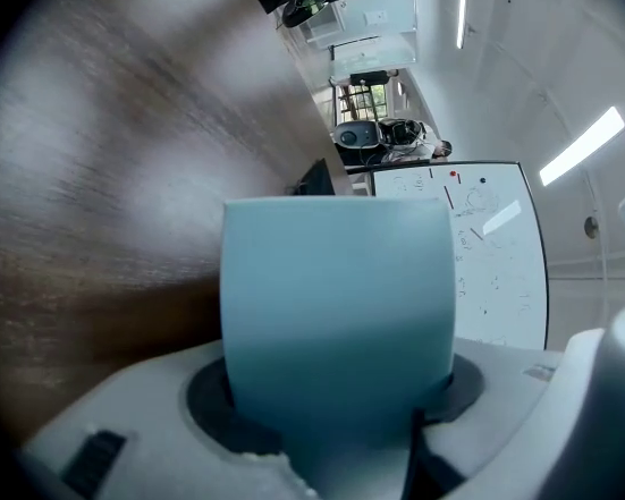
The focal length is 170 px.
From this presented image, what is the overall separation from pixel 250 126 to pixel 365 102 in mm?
5287

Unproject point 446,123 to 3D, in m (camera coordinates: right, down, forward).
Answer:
(2.587, -2.549, 2.302)

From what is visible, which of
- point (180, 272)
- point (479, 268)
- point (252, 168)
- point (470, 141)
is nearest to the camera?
point (180, 272)

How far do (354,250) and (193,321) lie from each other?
124 millimetres

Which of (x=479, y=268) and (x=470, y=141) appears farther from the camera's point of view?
(x=470, y=141)

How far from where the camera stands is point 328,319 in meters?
0.057

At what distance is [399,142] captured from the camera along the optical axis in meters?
1.381

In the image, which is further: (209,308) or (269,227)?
(209,308)

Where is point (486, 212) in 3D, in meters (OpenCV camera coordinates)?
(0.838, -0.181, 0.582)

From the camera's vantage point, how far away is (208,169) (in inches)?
4.88

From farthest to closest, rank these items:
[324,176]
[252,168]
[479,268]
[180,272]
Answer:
1. [479,268]
2. [324,176]
3. [252,168]
4. [180,272]

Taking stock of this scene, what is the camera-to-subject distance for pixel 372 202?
0.197 feet

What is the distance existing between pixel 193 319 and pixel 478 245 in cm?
97.8

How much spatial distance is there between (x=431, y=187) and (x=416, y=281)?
92.7cm

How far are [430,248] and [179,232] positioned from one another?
0.480 feet

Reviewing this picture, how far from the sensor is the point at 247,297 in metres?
0.059

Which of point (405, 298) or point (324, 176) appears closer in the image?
point (405, 298)

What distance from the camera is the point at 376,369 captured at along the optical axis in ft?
0.180

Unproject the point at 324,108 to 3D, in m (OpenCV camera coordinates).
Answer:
(0.188, -2.916, 2.910)

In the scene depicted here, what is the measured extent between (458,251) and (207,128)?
36.24 inches

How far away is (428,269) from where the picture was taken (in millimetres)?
57

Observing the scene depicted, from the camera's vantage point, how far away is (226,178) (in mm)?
142

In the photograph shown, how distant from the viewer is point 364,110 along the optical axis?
3.618m
